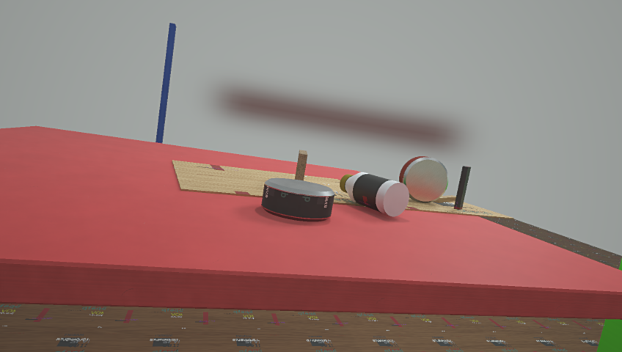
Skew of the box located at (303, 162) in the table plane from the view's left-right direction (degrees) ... 88°
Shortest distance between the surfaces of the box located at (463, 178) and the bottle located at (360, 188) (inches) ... 8 inches
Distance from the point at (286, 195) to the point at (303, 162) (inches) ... 8 inches
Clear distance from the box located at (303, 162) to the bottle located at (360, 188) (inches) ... 2 inches
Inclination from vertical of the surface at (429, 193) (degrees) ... 0°
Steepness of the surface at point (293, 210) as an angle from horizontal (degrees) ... 90°
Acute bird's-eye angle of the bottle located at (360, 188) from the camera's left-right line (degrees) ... 58°
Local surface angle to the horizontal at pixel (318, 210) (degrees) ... 90°
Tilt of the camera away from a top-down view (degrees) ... 83°
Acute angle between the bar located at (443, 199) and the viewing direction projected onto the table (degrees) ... 39°
